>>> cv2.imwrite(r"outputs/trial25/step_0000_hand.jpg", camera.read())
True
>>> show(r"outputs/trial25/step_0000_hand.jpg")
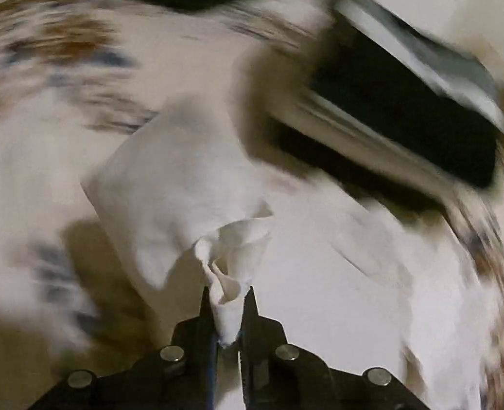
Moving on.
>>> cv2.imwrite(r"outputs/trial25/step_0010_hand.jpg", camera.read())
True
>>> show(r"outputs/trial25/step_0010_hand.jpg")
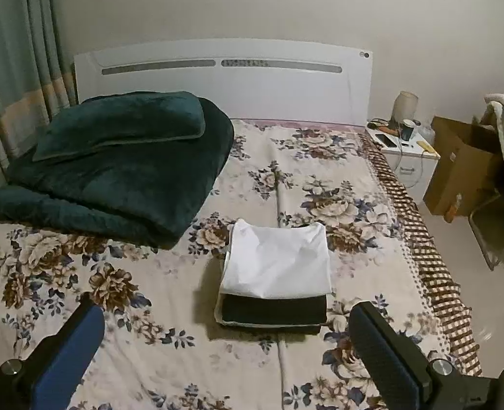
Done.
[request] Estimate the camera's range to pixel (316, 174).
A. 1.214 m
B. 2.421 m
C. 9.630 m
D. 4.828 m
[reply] A
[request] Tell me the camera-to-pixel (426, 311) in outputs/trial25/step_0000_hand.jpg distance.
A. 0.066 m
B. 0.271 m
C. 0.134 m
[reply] B
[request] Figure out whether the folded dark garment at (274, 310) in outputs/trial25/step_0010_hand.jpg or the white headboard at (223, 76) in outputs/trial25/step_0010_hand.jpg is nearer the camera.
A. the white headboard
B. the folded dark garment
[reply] B
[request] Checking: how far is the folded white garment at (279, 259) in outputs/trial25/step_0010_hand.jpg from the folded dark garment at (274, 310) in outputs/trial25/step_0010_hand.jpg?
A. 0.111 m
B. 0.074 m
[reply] A
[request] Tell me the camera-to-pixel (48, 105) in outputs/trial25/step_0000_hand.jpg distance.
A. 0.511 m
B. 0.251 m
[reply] B
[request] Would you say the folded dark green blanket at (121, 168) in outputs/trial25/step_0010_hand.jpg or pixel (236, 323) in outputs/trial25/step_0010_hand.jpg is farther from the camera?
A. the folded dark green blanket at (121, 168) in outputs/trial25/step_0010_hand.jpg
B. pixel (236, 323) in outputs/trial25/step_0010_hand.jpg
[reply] A
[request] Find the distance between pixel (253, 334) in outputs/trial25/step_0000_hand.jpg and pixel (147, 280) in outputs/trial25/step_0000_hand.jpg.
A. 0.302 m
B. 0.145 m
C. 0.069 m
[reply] C
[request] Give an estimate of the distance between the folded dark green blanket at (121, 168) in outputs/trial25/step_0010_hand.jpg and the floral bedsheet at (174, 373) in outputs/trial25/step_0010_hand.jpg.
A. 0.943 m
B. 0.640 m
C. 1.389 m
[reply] B
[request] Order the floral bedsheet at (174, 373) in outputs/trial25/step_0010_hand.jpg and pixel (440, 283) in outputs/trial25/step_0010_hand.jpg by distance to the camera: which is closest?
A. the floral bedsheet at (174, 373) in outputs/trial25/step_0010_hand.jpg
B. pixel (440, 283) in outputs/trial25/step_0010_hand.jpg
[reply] A
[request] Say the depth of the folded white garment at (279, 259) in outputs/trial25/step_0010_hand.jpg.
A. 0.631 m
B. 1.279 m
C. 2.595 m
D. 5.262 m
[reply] A
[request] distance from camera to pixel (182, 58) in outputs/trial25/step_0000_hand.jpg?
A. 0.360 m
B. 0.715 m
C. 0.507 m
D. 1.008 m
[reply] A
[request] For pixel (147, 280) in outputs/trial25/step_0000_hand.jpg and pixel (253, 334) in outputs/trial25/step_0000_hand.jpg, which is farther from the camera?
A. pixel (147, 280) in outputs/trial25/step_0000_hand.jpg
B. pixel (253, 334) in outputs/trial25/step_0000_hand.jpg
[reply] A
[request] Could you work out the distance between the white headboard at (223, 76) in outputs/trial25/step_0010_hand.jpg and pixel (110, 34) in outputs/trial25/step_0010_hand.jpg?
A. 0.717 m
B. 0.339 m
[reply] A
